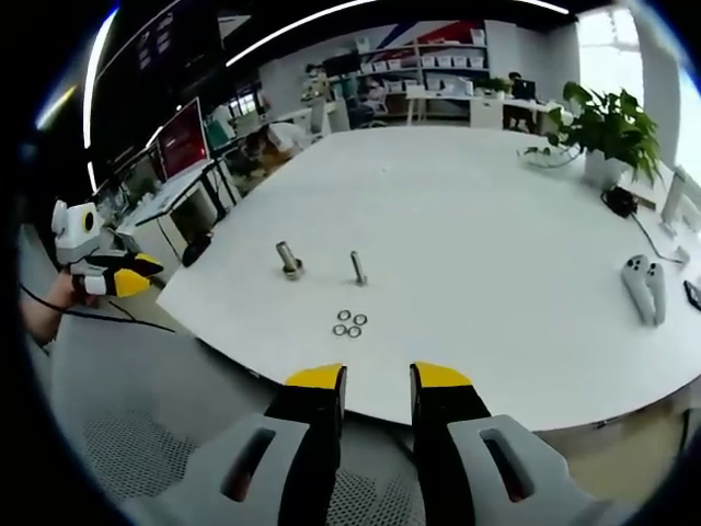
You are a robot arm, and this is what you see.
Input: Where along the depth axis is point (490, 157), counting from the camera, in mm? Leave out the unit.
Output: 619
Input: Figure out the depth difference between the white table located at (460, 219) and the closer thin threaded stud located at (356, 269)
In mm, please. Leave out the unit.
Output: 91
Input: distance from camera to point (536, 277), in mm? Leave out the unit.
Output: 288
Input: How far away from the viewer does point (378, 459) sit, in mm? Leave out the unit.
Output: 168
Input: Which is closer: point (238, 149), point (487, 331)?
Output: point (487, 331)
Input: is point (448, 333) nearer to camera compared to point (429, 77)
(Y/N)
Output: Y
